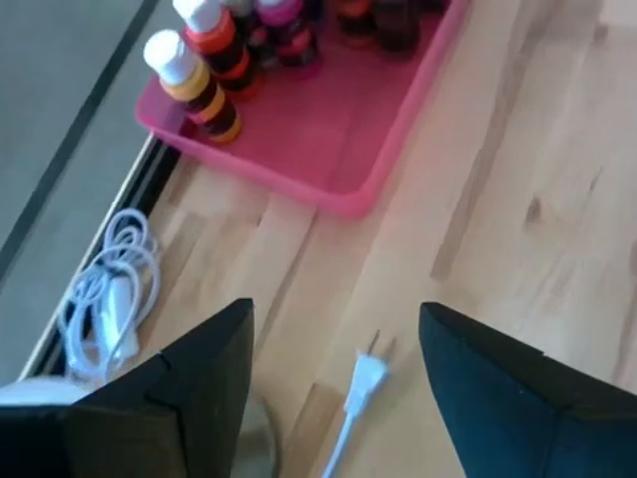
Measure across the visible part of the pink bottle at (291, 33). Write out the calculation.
Actual size ≈ 3.2 cm
Opposite edges: (271, 41), (311, 27)
Size in pixels = sqrt((311 - 271)^2 + (41 - 27)^2) = 42 px
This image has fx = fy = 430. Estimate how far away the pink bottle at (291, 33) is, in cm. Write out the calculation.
Depth = focal length * actual size / size in pixels = 430 * 3.2 / 42 = 32.8 cm
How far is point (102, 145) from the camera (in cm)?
152.5
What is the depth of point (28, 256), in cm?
147.7
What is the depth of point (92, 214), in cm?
145.6
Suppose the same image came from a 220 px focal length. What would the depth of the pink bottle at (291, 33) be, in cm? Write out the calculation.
Depth = focal length * actual size / size in pixels = 220 * 3.2 / 42 = 16.8 cm
